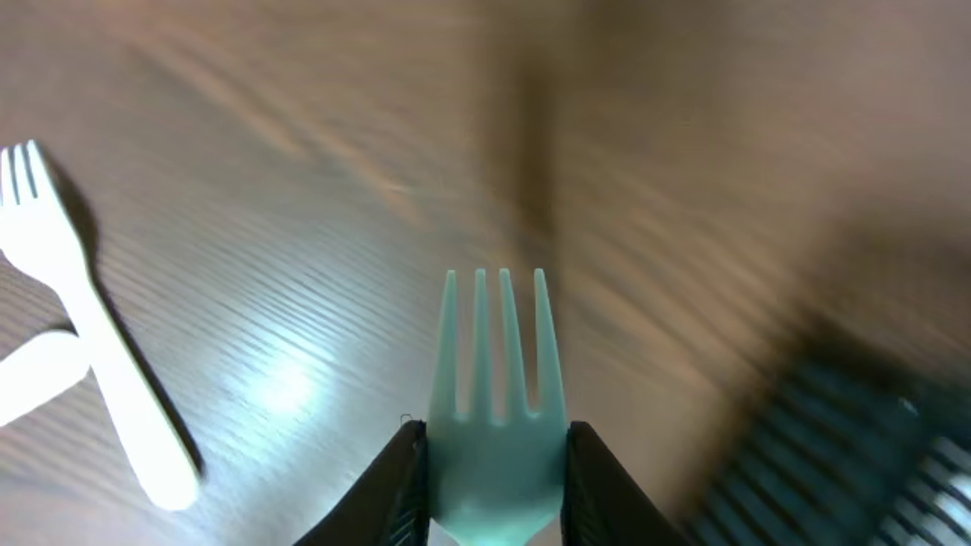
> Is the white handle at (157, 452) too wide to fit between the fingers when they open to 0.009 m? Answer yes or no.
Yes.
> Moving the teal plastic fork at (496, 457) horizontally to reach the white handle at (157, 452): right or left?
Left.
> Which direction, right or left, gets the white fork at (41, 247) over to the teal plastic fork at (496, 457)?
Right.
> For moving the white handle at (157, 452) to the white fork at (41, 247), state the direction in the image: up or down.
Up.
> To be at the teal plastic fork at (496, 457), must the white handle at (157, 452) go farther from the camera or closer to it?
Closer.
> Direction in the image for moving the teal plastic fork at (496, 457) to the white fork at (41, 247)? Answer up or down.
Up.
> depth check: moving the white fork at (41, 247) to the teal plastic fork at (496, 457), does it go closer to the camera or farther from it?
Closer.
